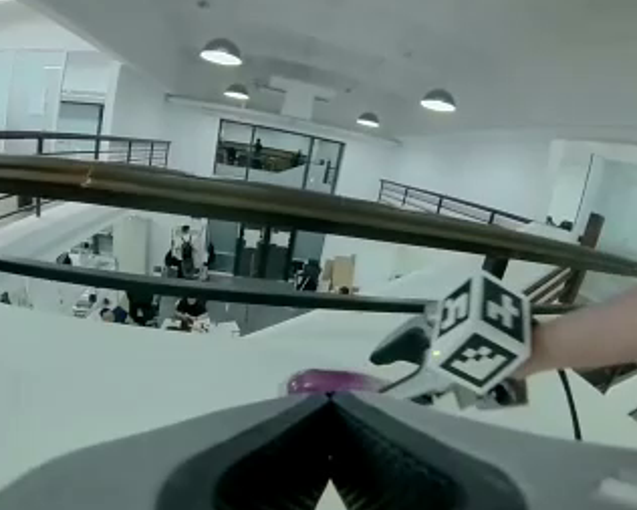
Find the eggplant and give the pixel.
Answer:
(331,381)

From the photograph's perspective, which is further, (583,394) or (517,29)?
(517,29)

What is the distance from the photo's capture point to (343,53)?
480.8 centimetres

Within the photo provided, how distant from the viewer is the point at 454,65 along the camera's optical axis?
173.14 inches

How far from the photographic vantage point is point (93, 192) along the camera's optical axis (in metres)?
0.50

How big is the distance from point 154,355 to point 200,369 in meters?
0.08

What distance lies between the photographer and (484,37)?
3.44m

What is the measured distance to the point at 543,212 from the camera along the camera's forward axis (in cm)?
398.5

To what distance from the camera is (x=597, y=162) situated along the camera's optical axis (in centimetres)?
383.5

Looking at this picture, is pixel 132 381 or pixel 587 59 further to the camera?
pixel 587 59

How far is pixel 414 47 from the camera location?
13.813 feet

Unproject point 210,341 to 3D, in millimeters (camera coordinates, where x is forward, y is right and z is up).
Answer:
(514, -191, -153)

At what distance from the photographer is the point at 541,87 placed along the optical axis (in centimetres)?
343.8

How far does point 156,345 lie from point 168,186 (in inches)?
11.06

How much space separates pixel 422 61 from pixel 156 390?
5845mm

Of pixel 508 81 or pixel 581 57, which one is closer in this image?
pixel 581 57

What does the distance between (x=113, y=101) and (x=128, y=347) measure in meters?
5.23

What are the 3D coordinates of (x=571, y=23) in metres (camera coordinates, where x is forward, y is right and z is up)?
(2.443, 3.033, 2.820)
